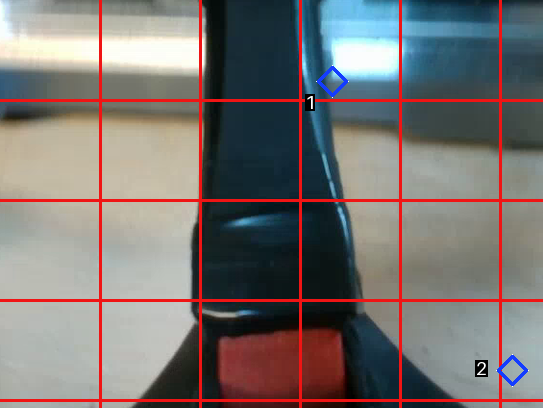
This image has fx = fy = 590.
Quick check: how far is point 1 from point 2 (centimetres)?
approx. 12.5 cm
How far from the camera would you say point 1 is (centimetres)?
approx. 20.3 cm
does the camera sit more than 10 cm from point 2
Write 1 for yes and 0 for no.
1
